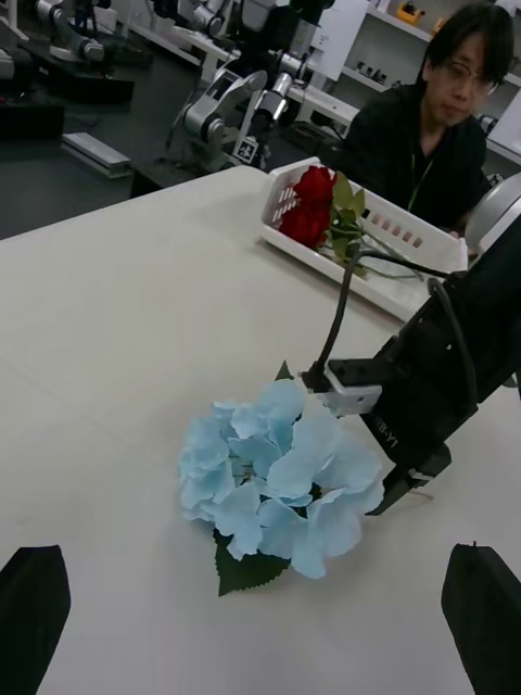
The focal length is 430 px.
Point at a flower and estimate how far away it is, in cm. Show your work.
Pixel: (271, 474)
Edges: (203, 418), (353, 545)
Apparent size = sqrt((353 - 203)^2 + (545 - 418)^2) = 197 px
Real size: about 13.7 cm
Depth = focal length * real size / apparent size = 430 * 13.7 / 197 = 29.9 cm
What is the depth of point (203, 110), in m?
2.013
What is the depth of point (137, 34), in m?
5.061
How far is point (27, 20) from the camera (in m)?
4.013
